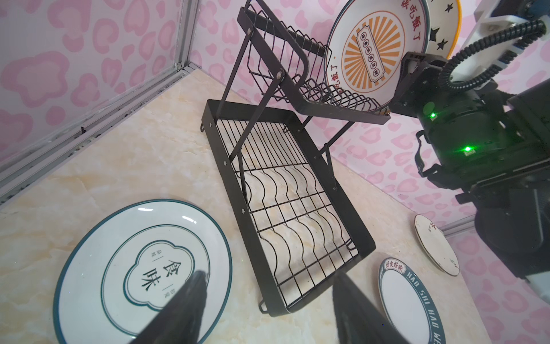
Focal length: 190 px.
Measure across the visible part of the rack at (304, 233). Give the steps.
Real size ≈ 34.0 cm
Edges: (220, 172), (389, 117)
Apparent size = sqrt((389 - 220)^2 + (172 - 117)^2) = 178 px
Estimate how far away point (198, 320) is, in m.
0.084
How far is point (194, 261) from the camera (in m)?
0.299
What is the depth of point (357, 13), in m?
0.387
